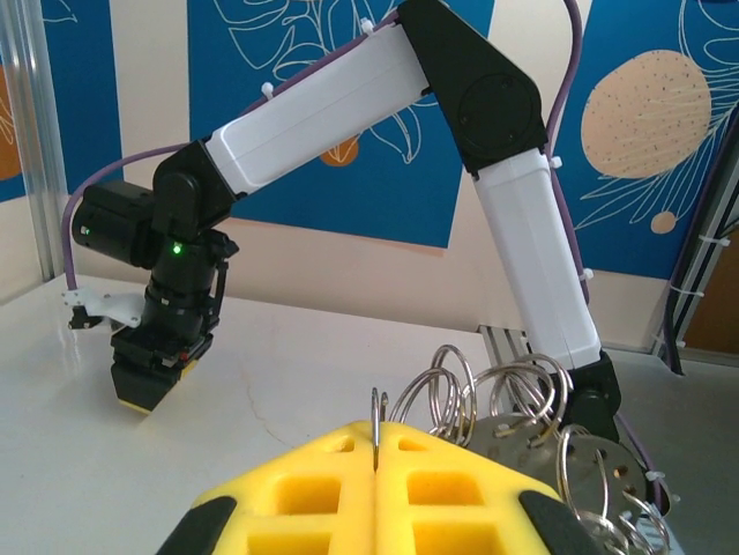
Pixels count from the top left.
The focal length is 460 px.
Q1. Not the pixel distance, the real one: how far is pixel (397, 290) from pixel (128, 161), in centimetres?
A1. about 42.9 cm

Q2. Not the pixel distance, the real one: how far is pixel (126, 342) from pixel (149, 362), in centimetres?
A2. about 2.7 cm

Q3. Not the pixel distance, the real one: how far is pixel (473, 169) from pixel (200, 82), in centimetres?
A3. about 50.3 cm

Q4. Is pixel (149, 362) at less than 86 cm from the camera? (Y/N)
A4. Y

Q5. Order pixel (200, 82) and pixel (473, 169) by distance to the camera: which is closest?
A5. pixel (473, 169)

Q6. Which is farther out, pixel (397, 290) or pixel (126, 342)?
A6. pixel (397, 290)

